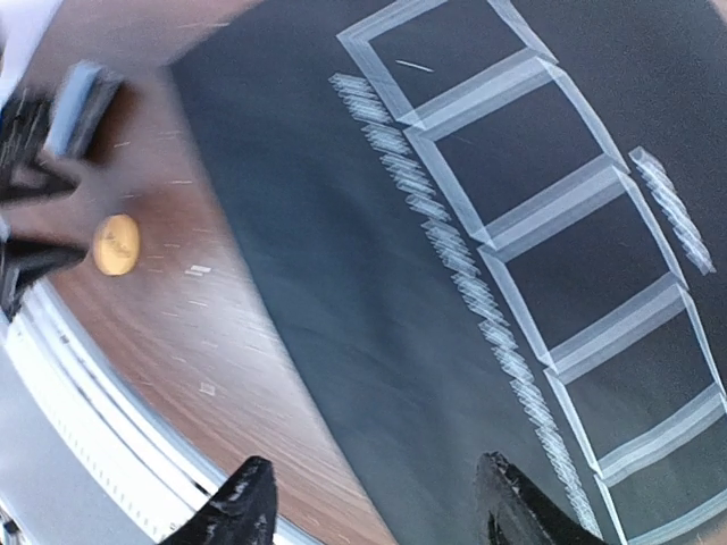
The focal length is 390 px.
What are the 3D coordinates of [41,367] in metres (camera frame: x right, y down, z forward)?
(-0.353, 0.105, 0.303)

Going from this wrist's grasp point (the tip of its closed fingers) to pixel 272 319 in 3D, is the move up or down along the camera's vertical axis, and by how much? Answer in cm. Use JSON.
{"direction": "up", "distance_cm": 2.6}

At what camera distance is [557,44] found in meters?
0.185

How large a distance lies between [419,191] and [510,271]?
6.5 cm

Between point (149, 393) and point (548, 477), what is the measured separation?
0.289 m

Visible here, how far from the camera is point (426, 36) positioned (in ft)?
0.658

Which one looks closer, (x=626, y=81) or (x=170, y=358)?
(x=626, y=81)

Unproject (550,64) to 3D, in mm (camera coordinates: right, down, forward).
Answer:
(106, -121, 187)

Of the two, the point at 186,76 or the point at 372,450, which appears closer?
the point at 372,450

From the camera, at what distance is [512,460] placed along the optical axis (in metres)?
0.191

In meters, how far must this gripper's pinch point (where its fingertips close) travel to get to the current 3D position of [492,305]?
0.128

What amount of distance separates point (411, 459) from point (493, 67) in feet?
0.757

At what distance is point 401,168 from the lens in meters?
0.207

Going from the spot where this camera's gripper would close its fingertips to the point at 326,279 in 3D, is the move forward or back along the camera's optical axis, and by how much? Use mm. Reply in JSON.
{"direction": "forward", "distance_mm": 121}

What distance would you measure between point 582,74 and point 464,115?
0.260 feet

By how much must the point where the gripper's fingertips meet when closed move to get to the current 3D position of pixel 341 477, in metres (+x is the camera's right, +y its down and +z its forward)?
(-0.019, 0.078, 0.131)

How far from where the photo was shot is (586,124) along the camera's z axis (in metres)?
0.183

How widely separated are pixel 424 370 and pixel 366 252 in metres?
0.072

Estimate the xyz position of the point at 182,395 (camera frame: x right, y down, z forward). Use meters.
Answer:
(-0.137, 0.092, 0.252)

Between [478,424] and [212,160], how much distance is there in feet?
0.739

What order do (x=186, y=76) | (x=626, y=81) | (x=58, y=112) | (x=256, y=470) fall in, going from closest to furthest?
1. (x=256, y=470)
2. (x=626, y=81)
3. (x=186, y=76)
4. (x=58, y=112)

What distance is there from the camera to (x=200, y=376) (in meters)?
0.248

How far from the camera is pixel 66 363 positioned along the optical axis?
0.292m

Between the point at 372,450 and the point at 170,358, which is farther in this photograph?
the point at 170,358

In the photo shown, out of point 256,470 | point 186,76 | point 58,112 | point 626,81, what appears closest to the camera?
point 256,470

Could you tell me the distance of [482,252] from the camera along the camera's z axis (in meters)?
0.198

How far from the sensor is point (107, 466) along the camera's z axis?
0.901ft
